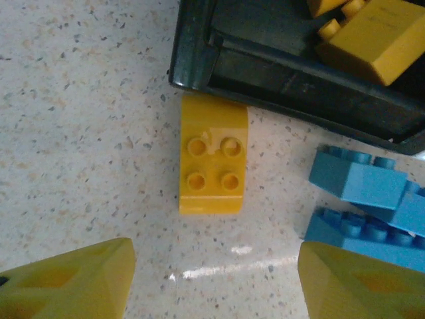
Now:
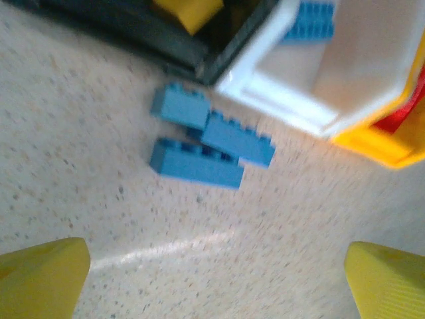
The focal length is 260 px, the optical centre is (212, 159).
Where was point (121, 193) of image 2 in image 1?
[271, 271]
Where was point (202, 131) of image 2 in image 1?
[392, 211]
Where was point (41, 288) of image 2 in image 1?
on the gripper
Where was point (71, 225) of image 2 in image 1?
[217, 306]
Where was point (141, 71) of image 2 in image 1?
[301, 129]
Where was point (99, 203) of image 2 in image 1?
[247, 283]
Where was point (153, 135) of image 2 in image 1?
[310, 205]
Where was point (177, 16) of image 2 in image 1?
[375, 66]
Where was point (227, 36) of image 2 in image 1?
out of view
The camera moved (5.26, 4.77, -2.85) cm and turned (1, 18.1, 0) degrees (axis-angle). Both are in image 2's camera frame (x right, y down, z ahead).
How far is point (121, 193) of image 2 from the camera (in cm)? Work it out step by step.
Same point in image 1: (271, 271)
Lens distortion: small
With the camera's turn undone = (271, 271) rotated by (-1, -18.1, 0) degrees = (188, 274)
Disparity in y = 274 - 193 = 81 px
Pixels from centre = 274 - 159 = 115 px
Depth = (focal length * move down - pixels from centre * move ahead) / disparity = (260 * 4.77 - 115 * (-2.85)) / 81 = (1240.2 - (-327.75)) / 81 = 1567.95 / 81 = 19.4 cm
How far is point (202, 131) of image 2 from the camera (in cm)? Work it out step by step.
Same point in image 1: (392, 211)
Lens distortion: small
With the camera's turn undone = (392, 211) rotated by (-1, -18.1, 0) degrees = (290, 208)
Disparity in x = 290 - 202 = 88 px
Pixels from centre = 290 - 212 = 78 px
Depth = (focal length * move right - pixels from centre * move ahead) / disparity = (260 * 5.26 - 78 * (-2.85)) / 88 = (1367.6 - (-222.3)) / 88 = 1589.9 / 88 = 18.1 cm
